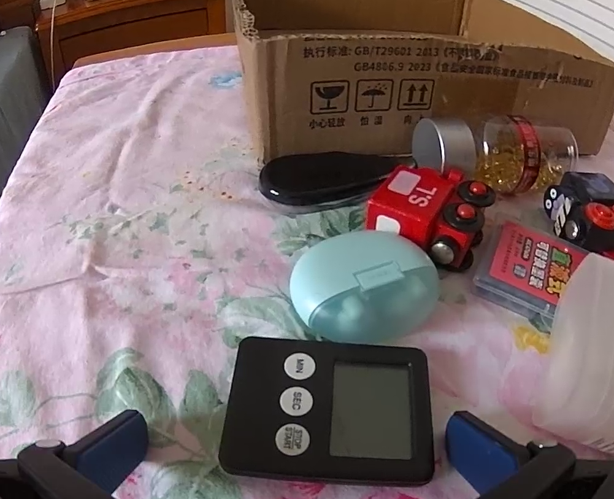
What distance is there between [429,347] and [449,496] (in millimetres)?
60

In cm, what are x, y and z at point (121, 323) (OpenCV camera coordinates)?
(-7.6, 2.9, 17.4)

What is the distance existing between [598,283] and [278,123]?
0.171 metres

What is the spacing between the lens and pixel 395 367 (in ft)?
0.506

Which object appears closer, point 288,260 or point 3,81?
point 288,260

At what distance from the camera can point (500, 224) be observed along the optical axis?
212 mm

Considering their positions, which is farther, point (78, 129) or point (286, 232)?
point (78, 129)

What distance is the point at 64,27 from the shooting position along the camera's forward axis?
0.883 m

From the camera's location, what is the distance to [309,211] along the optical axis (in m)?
0.225

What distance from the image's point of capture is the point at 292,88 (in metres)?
0.221

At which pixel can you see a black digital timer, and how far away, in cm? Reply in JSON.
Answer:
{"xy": [327, 410], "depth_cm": 14.1}

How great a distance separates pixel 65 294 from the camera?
18.4 centimetres

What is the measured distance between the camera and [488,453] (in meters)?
0.105

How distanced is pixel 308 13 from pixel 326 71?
24.7 cm

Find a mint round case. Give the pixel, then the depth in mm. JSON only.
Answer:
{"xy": [364, 287], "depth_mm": 165}

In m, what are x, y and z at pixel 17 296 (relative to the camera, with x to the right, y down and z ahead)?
(-0.137, 0.018, 0.184)

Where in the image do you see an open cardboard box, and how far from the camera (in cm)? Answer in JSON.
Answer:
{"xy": [425, 78], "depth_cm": 23.0}

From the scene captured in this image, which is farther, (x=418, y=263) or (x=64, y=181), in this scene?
(x=64, y=181)

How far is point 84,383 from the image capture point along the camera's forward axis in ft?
0.503

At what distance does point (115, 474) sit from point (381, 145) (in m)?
0.214
